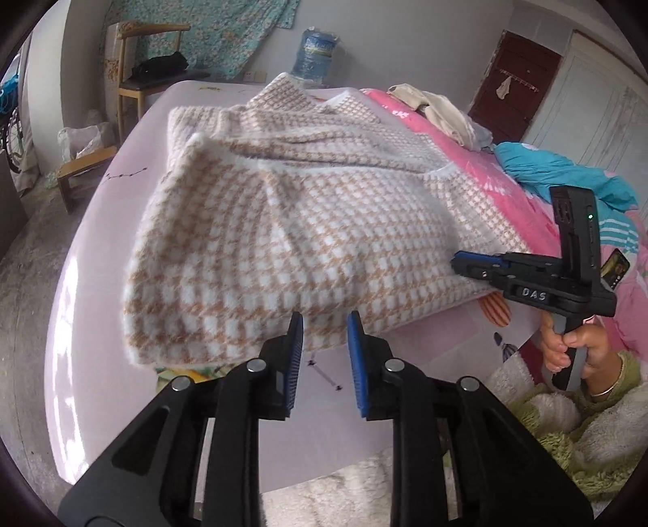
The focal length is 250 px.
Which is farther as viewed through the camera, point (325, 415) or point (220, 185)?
point (220, 185)

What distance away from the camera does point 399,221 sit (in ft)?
0.686

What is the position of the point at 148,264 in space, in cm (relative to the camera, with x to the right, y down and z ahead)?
(-9.5, 0.3, 10.9)

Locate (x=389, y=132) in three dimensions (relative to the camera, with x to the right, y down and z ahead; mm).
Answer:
(114, -225, 393)

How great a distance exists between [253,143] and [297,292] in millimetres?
171

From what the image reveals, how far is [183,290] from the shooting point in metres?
0.119

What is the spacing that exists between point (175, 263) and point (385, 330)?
0.148 metres

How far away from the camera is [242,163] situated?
8.12 inches

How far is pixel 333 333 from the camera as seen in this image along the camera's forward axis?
15.6cm

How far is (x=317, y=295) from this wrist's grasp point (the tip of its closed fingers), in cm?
2.3

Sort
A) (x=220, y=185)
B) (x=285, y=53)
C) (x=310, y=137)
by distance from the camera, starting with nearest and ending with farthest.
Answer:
(x=220, y=185)
(x=310, y=137)
(x=285, y=53)

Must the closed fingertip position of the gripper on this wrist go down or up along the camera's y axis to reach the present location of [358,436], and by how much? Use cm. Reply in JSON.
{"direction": "down", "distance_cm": 7.8}

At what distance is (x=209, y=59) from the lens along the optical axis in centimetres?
112.7

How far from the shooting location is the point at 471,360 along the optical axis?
18.7 cm

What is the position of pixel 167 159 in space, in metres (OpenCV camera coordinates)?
(-0.165, -0.104, 0.207)

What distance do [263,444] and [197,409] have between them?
7.7 centimetres

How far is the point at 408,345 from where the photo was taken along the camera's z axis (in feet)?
0.590

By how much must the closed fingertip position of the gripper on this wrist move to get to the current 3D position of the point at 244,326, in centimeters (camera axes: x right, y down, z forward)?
(-4.3, 0.2, -0.5)

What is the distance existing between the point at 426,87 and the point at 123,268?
2753 millimetres

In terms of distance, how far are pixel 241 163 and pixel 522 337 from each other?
1.197ft

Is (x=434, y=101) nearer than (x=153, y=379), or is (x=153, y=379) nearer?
(x=153, y=379)

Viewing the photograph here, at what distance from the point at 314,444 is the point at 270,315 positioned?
0.084 meters

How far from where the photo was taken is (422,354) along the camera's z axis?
0.178 m

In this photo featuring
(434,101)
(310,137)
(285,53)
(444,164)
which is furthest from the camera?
(285,53)

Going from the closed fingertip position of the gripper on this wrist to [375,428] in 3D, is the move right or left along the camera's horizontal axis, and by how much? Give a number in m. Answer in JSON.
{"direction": "right", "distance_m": 0.033}

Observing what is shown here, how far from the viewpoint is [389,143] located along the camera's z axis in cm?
36.7
